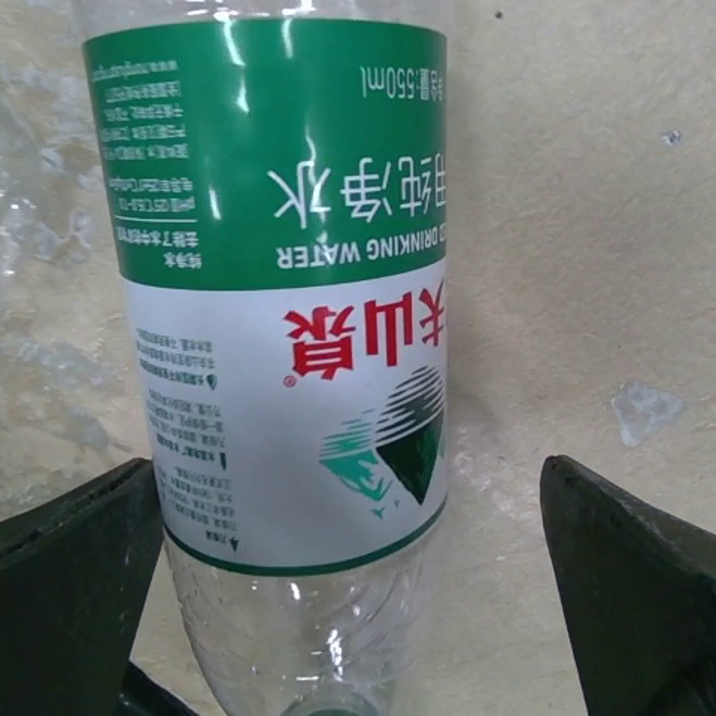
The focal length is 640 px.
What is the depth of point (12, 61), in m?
0.155
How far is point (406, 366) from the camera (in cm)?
11.0
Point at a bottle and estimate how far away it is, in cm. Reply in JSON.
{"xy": [267, 100], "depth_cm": 8.9}
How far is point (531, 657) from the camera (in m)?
0.194
